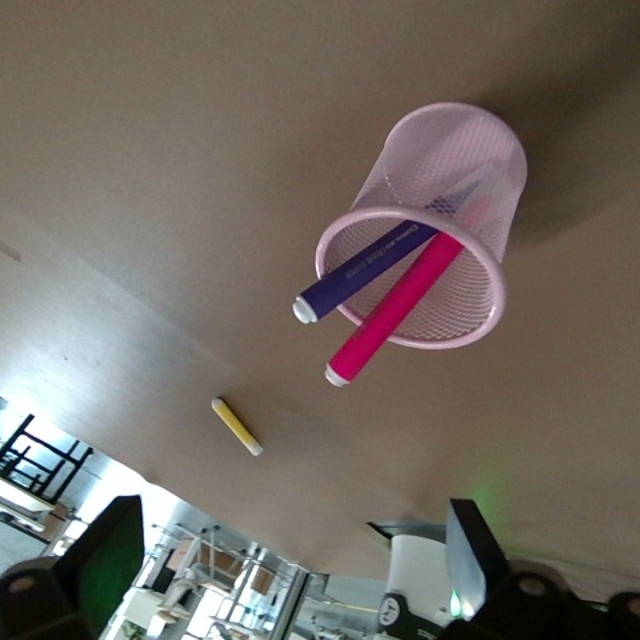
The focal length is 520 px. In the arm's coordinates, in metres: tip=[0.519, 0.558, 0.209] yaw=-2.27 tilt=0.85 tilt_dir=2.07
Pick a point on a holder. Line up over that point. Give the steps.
Holder: at (467, 162)
Spot straight below the gripper: (420, 233)
Offset right in the image ≈ 0.010 m
Offset up in the image ≈ 0.019 m
Image right, in the arm's axes = (cos(yaw), sin(yaw)) = (cos(-2.27), sin(-2.27)) = (-0.644, -0.765)
Image up, in the arm's axes = (-sin(yaw), cos(yaw)) = (0.765, -0.644)
Move = offset right × image right + offset up × image up = 0.010 × (-0.644, -0.765) + 0.019 × (0.765, -0.644) = (0.008, -0.020) m
Target = tip + move = (0.519, 0.558) + (0.008, -0.020) = (0.527, 0.538) m
Length of the move = √(0.008² + (-0.020)²) = 0.022 m
Already lined up (within 0.02 m)? 0.022 ≥ 0.02, so no
